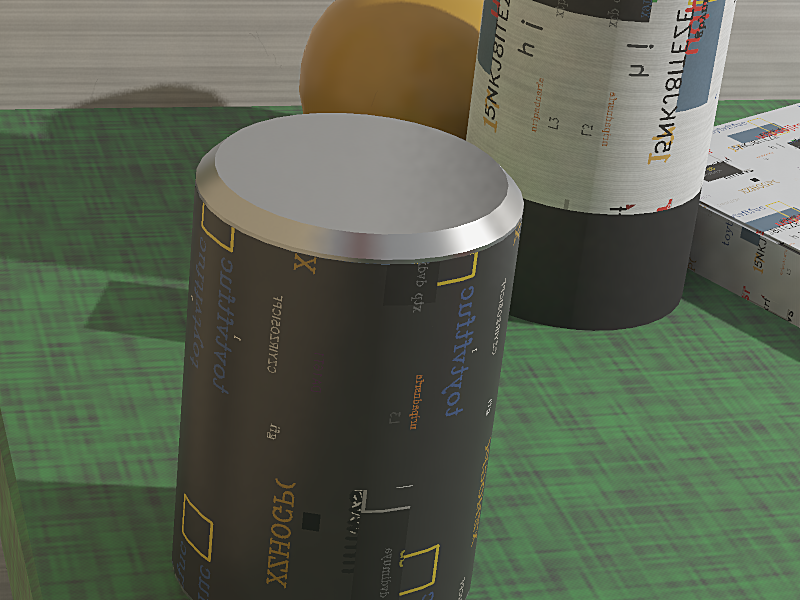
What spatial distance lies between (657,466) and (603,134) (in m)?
0.10

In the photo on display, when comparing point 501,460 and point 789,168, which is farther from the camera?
point 789,168

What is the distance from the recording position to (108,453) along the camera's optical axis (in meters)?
0.56

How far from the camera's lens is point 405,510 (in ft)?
1.55

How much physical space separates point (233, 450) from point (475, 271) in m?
0.07

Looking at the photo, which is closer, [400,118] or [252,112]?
[400,118]

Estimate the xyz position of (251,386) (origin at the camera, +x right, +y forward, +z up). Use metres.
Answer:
(-0.033, 0.459, -0.019)

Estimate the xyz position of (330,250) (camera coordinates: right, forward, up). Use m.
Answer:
(-0.015, 0.439, 0.010)

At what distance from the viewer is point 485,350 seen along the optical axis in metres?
0.47

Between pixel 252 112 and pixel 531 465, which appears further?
pixel 252 112

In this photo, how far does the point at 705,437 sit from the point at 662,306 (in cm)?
7.2

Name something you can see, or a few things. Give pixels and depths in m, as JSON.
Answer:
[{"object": "can", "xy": [341, 360], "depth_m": 0.449}]

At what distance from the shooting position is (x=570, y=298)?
2.121 feet

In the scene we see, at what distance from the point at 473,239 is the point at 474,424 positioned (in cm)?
4.9

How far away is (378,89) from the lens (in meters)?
0.69

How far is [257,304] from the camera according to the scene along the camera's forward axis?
1.476 feet

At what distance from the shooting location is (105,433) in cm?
56.9

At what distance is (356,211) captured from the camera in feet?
1.48
